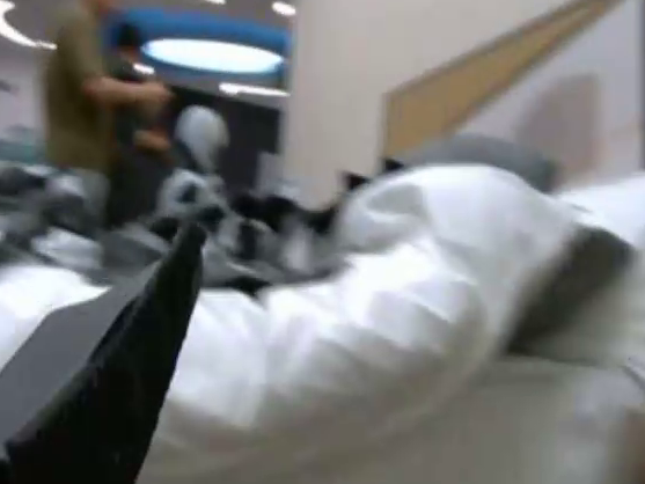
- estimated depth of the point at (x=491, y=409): 65.0 centimetres.
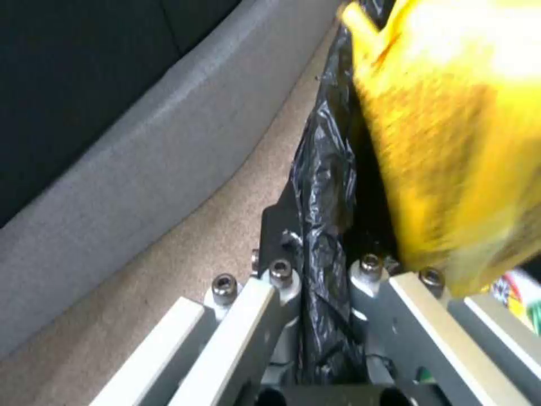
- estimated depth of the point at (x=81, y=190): 31.1 centimetres.
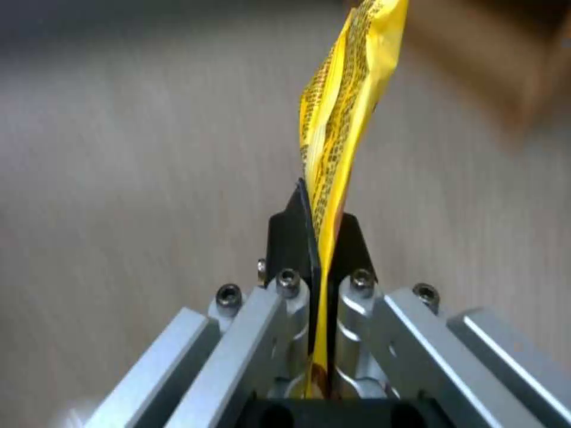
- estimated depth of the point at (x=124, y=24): 44.6 centimetres.
